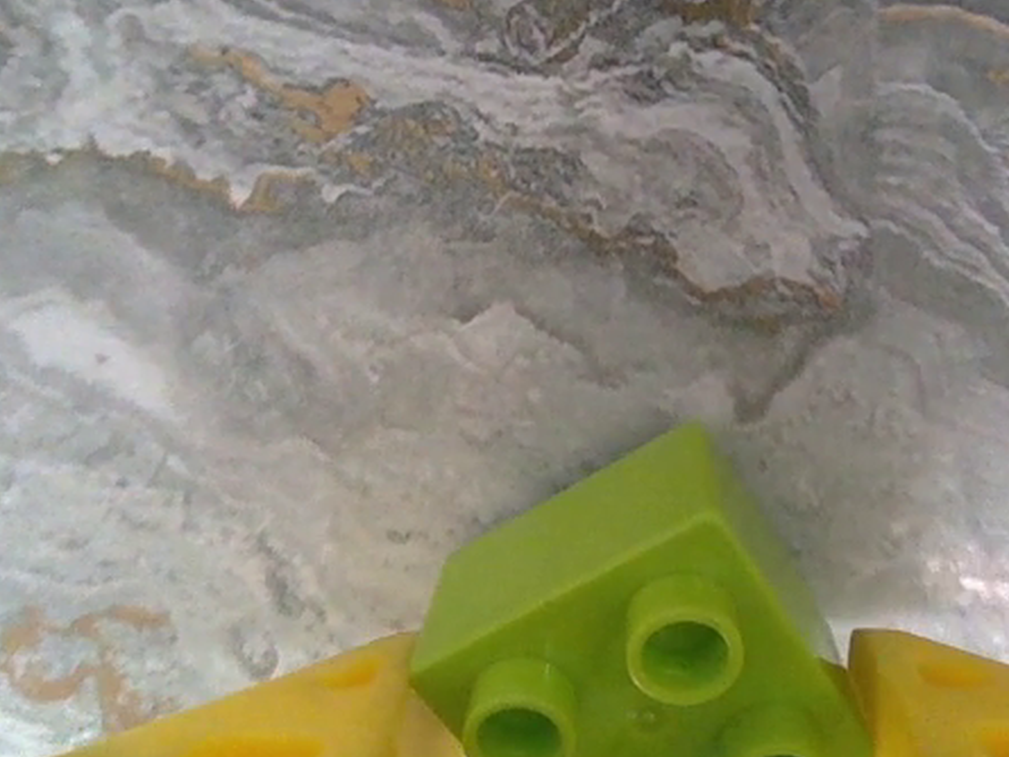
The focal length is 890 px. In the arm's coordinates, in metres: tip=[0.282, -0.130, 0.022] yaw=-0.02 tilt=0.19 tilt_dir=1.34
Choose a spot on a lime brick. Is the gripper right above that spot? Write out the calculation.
Lime brick: at (636, 676)
Spot straight below the gripper: (647, 682)
Error right in the image ≈ -0.002 m
Error up in the image ≈ 0.013 m
Image right, in the arm's axes = (cos(yaw), sin(yaw)) = (cos(-0.02), sin(-0.02)) = (1.000, -0.020)
Image up, in the arm's axes = (-sin(yaw), cos(yaw)) = (0.020, 1.000)
Move = error right × image right + error up × image up = -0.002 × (1.000, -0.020) + 0.013 × (0.020, 1.000) = (-0.002, 0.013) m
Goal = tip + move = (0.282, -0.130) + (-0.002, 0.013) = (0.280, -0.117) m
Distance to move = √((-0.002)² + 0.013²) = 0.013 m
Lined up (within 0.02 m)? 0.013 < 0.02, so yes
